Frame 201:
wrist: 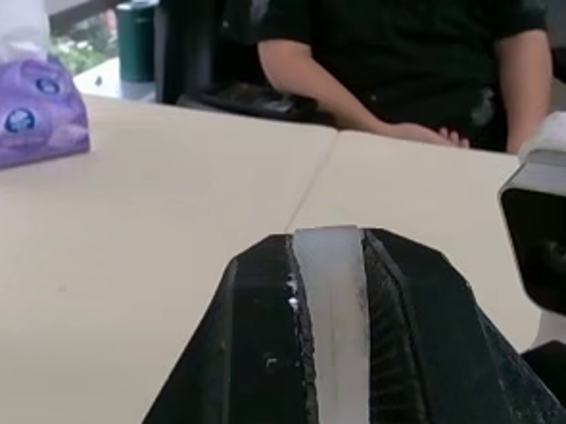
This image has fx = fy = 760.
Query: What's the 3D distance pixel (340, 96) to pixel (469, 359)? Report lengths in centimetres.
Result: About 102.6 cm.
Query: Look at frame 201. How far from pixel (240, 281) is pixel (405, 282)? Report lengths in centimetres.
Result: About 1.8 cm.
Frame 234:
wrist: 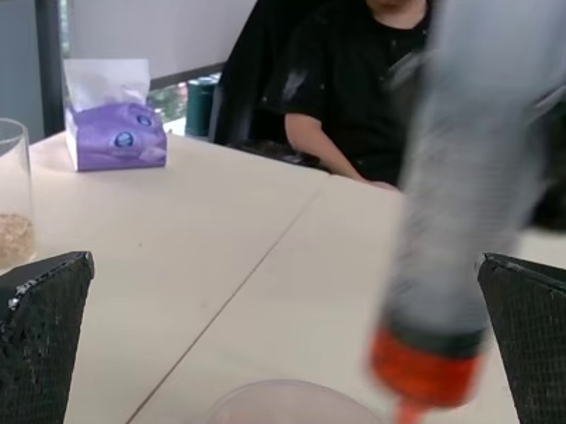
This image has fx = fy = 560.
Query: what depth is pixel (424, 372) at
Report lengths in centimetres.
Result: About 19.2 cm.
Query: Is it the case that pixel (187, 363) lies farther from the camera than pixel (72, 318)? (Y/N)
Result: Y.
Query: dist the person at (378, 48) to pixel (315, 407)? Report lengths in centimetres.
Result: About 102.3 cm.
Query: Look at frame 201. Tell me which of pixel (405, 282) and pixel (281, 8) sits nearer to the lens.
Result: Pixel (405, 282).
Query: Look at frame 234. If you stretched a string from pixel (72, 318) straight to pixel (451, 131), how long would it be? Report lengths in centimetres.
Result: About 12.0 cm.
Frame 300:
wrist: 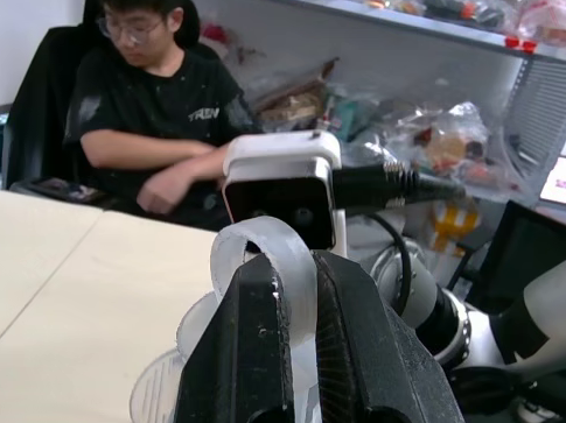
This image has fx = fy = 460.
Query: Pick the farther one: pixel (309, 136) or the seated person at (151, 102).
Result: The seated person at (151, 102).
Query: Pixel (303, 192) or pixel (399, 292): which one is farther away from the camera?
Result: Pixel (399, 292).
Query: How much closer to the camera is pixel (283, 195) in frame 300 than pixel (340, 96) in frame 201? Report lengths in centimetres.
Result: 89.6 cm.
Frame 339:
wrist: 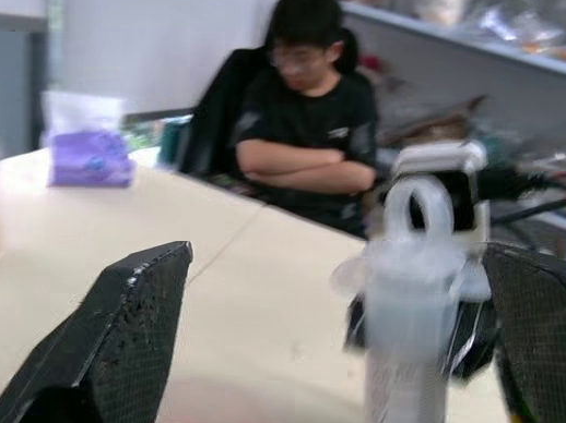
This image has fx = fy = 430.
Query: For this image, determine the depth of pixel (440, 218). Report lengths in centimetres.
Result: About 22.6 cm.
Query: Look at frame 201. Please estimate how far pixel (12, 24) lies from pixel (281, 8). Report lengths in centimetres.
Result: About 58.2 cm.
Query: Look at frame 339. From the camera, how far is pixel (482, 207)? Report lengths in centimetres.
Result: About 22.5 cm.
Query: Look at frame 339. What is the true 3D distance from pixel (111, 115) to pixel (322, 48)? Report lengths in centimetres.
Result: About 56.5 cm.
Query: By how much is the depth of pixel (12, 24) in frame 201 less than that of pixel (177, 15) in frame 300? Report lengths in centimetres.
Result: 39.7 cm.
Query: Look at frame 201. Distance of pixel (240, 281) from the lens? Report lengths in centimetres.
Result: About 8.4 cm.
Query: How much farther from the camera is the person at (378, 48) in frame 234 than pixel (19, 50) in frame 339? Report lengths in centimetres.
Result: 26.0 cm.
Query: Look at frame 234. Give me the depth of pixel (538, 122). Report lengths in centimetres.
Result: About 15.9 cm.
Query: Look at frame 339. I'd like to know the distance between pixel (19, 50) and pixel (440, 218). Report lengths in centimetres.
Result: About 99.9 cm.
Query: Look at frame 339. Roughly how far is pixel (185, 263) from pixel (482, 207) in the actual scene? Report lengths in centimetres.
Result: About 18.0 cm.
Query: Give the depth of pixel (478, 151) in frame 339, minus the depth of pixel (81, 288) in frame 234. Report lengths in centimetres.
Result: 12.7 cm.
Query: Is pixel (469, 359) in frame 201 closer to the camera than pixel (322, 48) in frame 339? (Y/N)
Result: Y.
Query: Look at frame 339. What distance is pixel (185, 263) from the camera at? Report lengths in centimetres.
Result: About 9.9 cm.
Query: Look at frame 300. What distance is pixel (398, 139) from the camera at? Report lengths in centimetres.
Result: About 160.9 cm.
